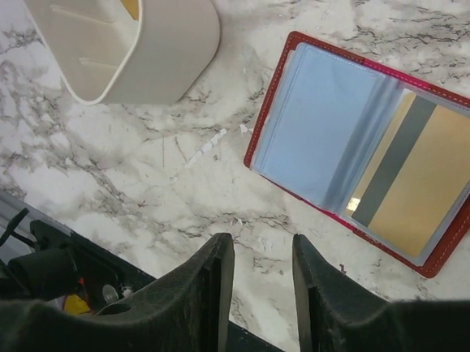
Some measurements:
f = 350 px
(1) Please check if the gold card seen at [435, 145]'s width goes beyond 0.08 m.
Solution: nope
(2) Check the length of the gold card seen at [435, 145]. Roughly is fine.
Solution: 0.09 m
(3) Measure the gold card seen at [435, 145] to the red wallet seen at [354, 107], straight line. Roughly is fine.
Solution: 0.05 m
